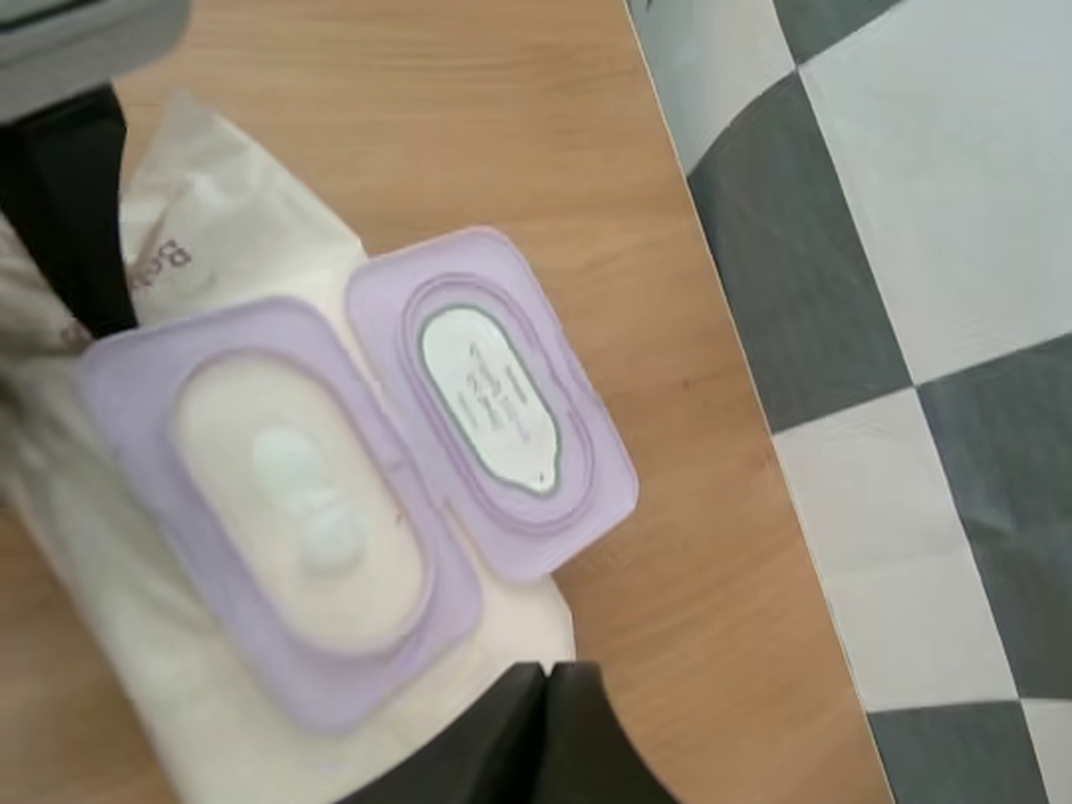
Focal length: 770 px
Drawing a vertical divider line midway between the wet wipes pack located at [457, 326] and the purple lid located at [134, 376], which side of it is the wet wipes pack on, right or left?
right
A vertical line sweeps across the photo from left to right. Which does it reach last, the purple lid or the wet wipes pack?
the wet wipes pack
